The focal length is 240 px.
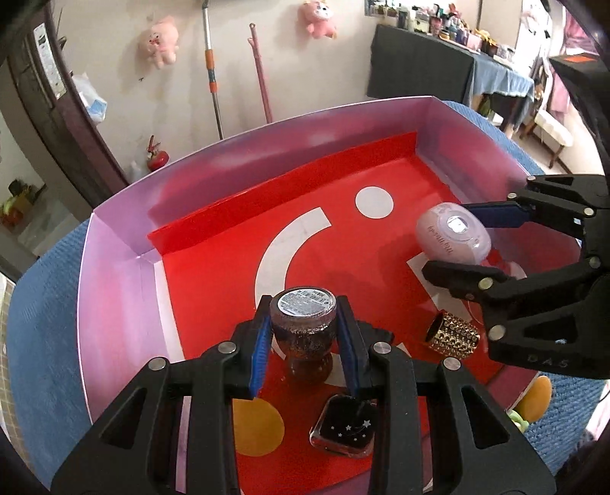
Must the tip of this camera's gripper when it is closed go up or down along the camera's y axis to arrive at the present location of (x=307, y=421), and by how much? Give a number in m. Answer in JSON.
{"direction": "down", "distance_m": 0.070}

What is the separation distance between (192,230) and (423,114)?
0.754 ft

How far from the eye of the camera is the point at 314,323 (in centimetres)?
9.4

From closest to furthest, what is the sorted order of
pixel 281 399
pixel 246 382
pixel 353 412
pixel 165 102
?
1. pixel 246 382
2. pixel 353 412
3. pixel 281 399
4. pixel 165 102

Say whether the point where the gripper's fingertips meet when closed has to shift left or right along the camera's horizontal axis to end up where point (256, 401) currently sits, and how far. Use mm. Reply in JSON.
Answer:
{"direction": "left", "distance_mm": 24}

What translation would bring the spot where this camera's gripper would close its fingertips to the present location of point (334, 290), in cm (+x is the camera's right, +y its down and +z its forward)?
(2.1, -0.3, 2.1)

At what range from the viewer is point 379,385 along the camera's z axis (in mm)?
60

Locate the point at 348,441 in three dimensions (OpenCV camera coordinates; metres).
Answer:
(0.022, 0.098, 0.084)

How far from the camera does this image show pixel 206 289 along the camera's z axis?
6.15 inches

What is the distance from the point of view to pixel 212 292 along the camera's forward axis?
0.508ft

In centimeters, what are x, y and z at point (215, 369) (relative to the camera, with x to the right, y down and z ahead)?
(-2.8, 4.0, 6.3)

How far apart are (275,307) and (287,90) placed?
130.7 centimetres

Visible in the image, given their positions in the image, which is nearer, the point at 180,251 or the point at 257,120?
the point at 180,251

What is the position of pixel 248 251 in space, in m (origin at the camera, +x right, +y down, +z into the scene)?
(-0.040, 0.006, 0.169)

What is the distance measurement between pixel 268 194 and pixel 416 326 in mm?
142

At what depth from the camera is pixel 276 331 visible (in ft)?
0.328

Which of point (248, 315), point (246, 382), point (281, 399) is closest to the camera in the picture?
point (246, 382)

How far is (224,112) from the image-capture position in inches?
41.28

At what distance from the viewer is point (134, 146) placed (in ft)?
3.036

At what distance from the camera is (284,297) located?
10.8 centimetres

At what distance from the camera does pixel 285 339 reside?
97 mm

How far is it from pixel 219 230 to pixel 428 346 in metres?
0.169

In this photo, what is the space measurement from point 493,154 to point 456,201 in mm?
59

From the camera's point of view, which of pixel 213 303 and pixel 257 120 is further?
pixel 257 120

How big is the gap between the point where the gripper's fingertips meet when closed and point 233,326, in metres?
0.051

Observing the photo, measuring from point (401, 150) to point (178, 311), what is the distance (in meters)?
0.235

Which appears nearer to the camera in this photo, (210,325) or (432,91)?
(210,325)
